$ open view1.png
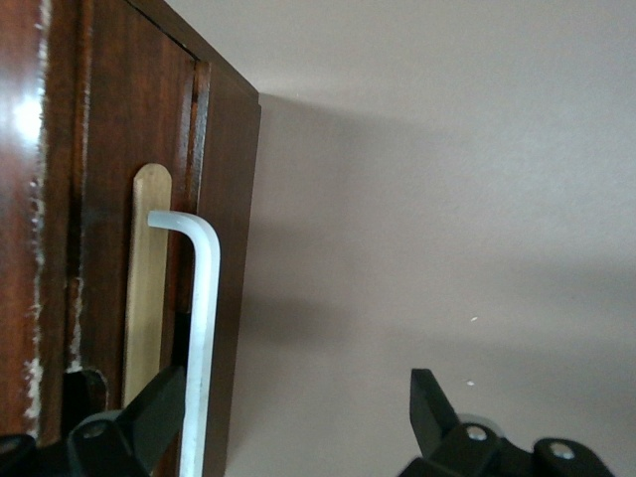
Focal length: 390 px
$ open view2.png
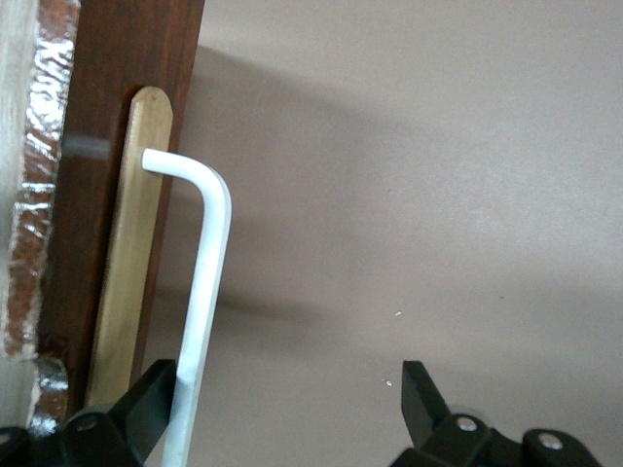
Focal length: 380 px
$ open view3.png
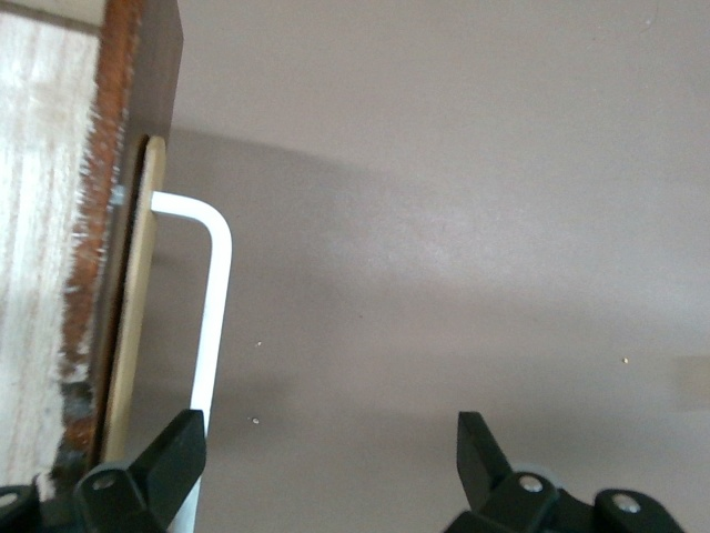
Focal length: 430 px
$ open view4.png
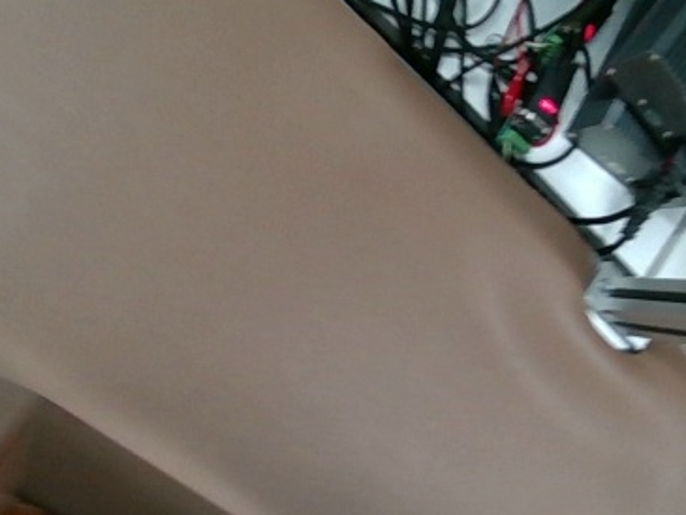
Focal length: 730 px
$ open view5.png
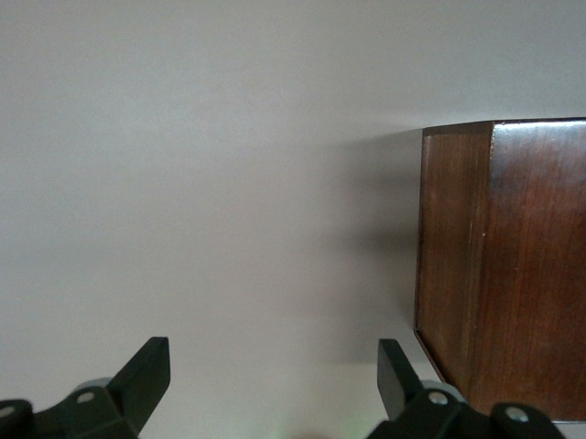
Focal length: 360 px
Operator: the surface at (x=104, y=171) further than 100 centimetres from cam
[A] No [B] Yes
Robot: [A] No
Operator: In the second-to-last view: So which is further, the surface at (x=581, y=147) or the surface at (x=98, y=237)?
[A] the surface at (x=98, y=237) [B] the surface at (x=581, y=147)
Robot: [B] the surface at (x=581, y=147)
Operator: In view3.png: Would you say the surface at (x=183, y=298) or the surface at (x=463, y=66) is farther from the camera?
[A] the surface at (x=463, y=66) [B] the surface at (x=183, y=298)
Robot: [A] the surface at (x=463, y=66)
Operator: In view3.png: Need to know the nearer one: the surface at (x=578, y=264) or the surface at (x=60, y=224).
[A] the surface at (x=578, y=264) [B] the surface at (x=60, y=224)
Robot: [B] the surface at (x=60, y=224)
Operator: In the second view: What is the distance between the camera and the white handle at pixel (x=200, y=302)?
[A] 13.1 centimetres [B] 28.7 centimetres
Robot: [A] 13.1 centimetres
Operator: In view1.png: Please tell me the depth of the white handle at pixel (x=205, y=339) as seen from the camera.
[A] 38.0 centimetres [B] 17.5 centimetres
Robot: [B] 17.5 centimetres
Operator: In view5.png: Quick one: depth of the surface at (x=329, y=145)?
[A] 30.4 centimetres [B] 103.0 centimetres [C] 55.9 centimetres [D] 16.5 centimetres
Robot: [C] 55.9 centimetres
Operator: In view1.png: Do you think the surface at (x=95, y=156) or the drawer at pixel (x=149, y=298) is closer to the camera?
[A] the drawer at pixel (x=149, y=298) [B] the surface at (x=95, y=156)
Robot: [B] the surface at (x=95, y=156)
